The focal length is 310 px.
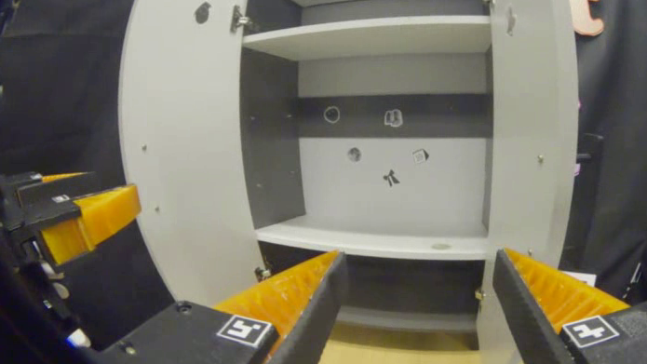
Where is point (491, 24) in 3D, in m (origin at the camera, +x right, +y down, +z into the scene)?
(0.247, -0.278, 0.348)

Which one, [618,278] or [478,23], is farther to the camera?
[618,278]

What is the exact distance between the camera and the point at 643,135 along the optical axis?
0.577m

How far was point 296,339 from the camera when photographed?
8.8 cm

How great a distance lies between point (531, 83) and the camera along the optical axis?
0.204m

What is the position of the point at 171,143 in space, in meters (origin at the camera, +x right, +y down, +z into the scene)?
(-0.249, -0.056, 0.436)

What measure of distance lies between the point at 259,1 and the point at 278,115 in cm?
32.0

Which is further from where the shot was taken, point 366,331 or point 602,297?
point 366,331

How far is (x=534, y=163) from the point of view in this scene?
0.212 metres

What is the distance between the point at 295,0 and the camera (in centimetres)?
64.7

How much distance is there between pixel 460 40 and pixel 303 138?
528 millimetres

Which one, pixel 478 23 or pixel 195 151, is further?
pixel 195 151

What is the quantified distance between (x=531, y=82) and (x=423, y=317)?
71.0 cm

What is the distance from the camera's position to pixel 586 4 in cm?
55.9

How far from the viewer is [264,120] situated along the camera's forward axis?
2.239ft

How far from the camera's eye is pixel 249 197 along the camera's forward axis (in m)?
0.654

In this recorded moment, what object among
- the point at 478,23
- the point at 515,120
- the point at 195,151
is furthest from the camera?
the point at 195,151

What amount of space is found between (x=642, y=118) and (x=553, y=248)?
40.40 inches

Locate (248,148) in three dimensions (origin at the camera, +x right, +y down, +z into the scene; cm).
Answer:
(-16.7, -7.6, 63.7)

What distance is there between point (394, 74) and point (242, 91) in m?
0.390

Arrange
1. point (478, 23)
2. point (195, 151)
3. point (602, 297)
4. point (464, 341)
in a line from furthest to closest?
point (464, 341) > point (195, 151) > point (478, 23) > point (602, 297)

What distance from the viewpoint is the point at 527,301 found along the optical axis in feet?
0.282

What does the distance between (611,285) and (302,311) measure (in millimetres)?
1441
